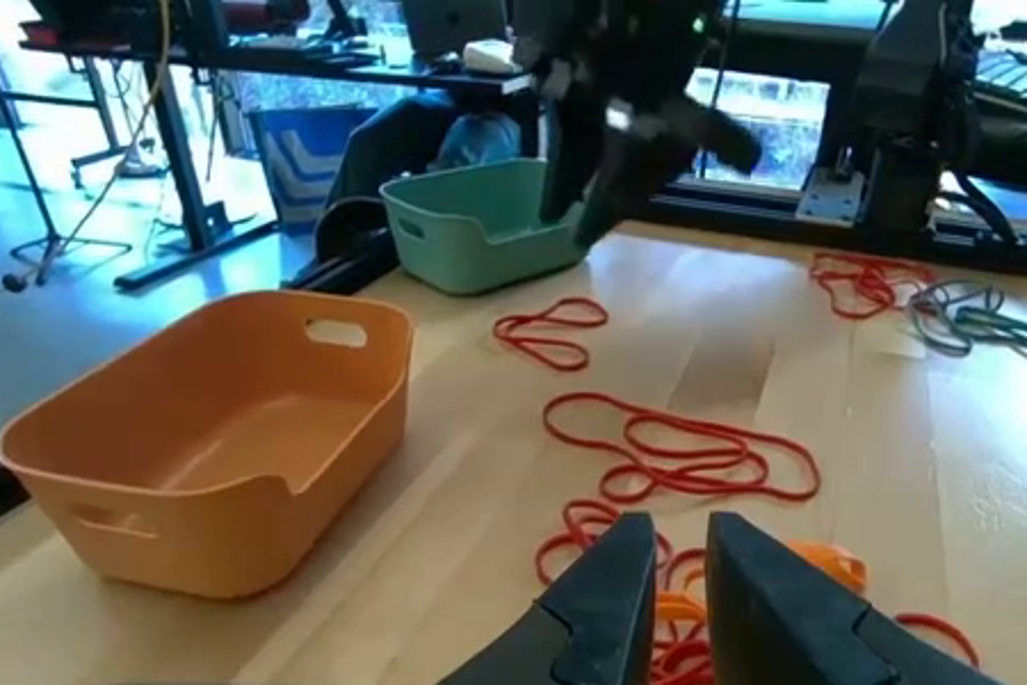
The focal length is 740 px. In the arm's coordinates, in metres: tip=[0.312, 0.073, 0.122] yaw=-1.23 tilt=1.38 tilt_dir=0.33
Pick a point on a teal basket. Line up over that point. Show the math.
Teal basket: at (475, 240)
Spot straight below the gripper: below the image
Error right in the image ≈ -0.098 m
Error up in the image ≈ 0.394 m
Image right, in the arm's axes = (cos(yaw), sin(yaw)) = (cos(-1.23), sin(-1.23)) = (0.334, -0.942)
Image up, in the arm's axes = (-sin(yaw), cos(yaw)) = (0.942, 0.334)
Move = error right · image right + error up · image up = -0.098 · (0.334, -0.942) + 0.394 · (0.942, 0.334) = (0.338, 0.224) m
New position = tip + move = (0.312, 0.073) + (0.338, 0.224) = (0.650, 0.297) m
Distance to move = √(0.338² + 0.224²) = 0.405 m
Already lined up (within 0.02 m)? 0.405 ≥ 0.02, so no
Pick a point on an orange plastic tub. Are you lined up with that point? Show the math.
Orange plastic tub: at (190, 460)
Spot straight below the gripper: below the image
Error right in the image ≈ -0.197 m
Error up in the image ≈ 0.191 m
Image right, in the arm's axes = (cos(yaw), sin(yaw)) = (cos(-1.23), sin(-1.23)) = (0.334, -0.942)
Image up, in the arm's axes = (-sin(yaw), cos(yaw)) = (0.942, 0.334)
Move = error right · image right + error up · image up = -0.197 · (0.334, -0.942) + 0.191 · (0.942, 0.334) = (0.114, 0.249) m
New position = tip + move = (0.312, 0.073) + (0.114, 0.249) = (0.426, 0.322) m
Distance to move = √(0.114² + 0.249²) = 0.274 m
Lined up (within 0.02 m)? 0.274 ≥ 0.02, so no
